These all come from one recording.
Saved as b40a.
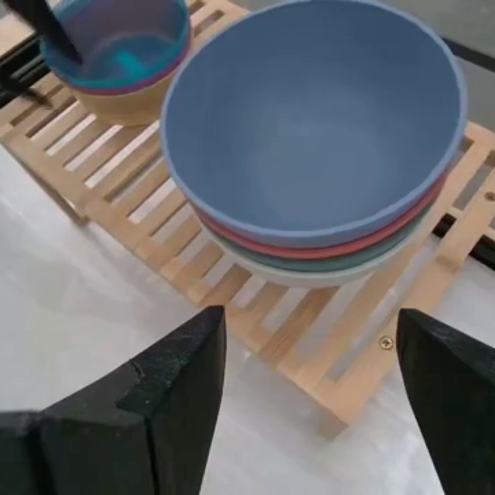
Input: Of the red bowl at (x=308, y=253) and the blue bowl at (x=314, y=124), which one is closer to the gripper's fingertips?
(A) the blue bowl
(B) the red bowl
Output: (B)
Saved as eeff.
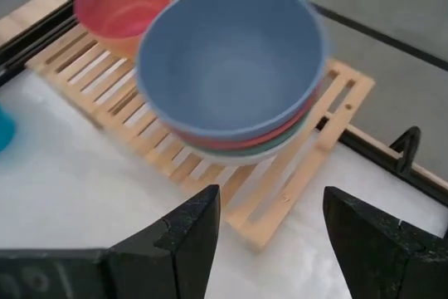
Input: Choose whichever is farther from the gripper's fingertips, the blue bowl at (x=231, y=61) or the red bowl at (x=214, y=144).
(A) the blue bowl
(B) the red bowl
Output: (A)
